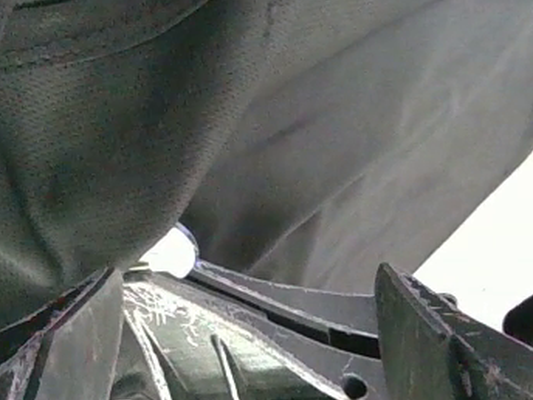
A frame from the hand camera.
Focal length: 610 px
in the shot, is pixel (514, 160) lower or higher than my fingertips Higher.
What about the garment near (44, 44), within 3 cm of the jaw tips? No.
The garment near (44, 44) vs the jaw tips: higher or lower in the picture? Higher.
